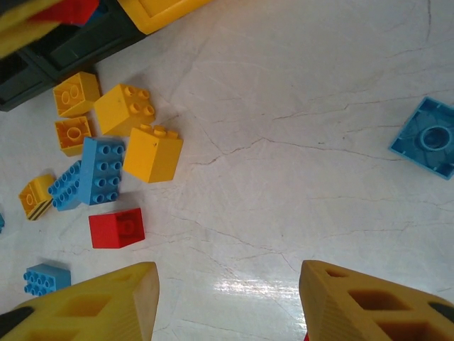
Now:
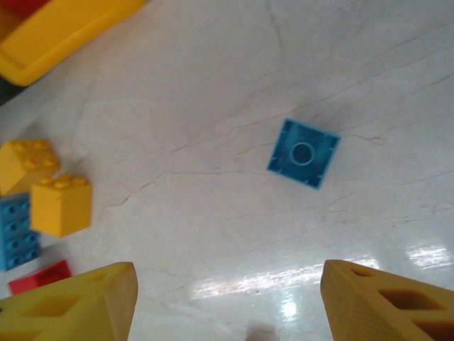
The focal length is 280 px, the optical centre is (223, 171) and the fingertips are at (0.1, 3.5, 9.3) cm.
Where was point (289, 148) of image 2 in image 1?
[421, 130]
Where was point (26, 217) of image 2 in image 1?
[115, 160]
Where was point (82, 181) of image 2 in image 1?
[176, 134]
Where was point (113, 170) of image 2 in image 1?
[207, 129]
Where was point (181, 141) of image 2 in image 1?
[288, 110]
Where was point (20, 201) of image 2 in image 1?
[112, 144]
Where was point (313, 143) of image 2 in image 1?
[451, 129]
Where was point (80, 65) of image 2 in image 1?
[198, 22]
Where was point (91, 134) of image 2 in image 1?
[194, 91]
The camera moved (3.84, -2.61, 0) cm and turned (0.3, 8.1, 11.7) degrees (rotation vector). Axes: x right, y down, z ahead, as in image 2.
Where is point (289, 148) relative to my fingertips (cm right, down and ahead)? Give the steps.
Match in image 1: (421, 130)
Lens distortion: small
Corrected for the turn = (421, 130) rotated by (-0.3, -8.1, -11.7) degrees = (356, 102)
Disparity in x = 356 - 289 = 67 px
Pixels from centre = 356 - 223 = 133 px
Depth = (focal length * move right - pixels from centre * move ahead) / disparity = (280 * 3.84 - 133 * 0) / 67 = (1075.2 - 0) / 67 = 1075.2 / 67 = 16.0 cm
Right of the camera = (x - centre x) * depth / focal length = (289 - 223) * 16.0 / 280 = 3.8 cm
Down from the camera = (y - centre y) * depth / focal length = (148 - 171) * 16.0 / 280 = -1.3 cm
Offset = (right, down, depth) - fingertips = (3.8, -1.3, 16.0) - (0.1, 3.5, 9.3) = (3.7, -4.8, 6.7) cm
Would closing now pinch that exact spot? no
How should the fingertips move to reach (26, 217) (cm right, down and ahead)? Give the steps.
Match in image 1: (115, 160)
Lens distortion: small
Corrected for the turn = (115, 160) rotated by (-0.3, -8.1, -11.7) degrees = (67, 189)
Disparity in x = 67 - 26 = 41 px
Pixels from centre = 67 - 223 = -156 px
Depth = (focal length * move right - pixels from centre * move ahead) / disparity = (280 * 3.84 - (-156) * 0) / 41 = (1075.2 - 0) / 41 = 1075.2 / 41 = 26.2 cm
Right of the camera ≈ -18.7 cm
Down from the camera ≈ 4.4 cm
Offset = (right, down, depth) - fingertips = (-18.7, 4.4, 26.2) - (0.1, 3.5, 9.3) = (-18.8, 0.9, 16.9) cm
Would closing now pinch that exact spot? no
